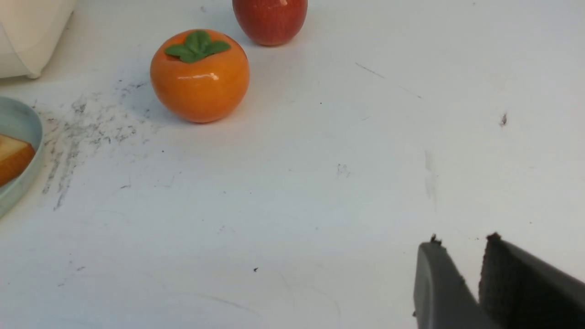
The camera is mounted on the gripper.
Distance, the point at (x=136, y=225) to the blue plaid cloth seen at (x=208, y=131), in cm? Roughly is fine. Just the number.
Blue plaid cloth not visible.

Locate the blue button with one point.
Not in the image.

Estimate the true distance between the point at (x=125, y=207) and the point at (x=64, y=224). Give it in cm. Roughly is fine. Just the number.
4

What distance separates the point at (x=416, y=126) from the camera, in cm? Roughly is fine. Just the number.
36

Point to the plate, then give the depth in cm.
(x=18, y=123), 38 cm

